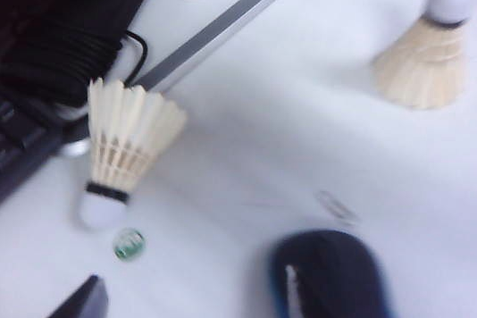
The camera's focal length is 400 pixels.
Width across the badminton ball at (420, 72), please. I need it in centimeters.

5.0 centimetres

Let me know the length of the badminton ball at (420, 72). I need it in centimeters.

7.5 centimetres

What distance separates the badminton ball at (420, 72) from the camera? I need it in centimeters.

27.3 centimetres

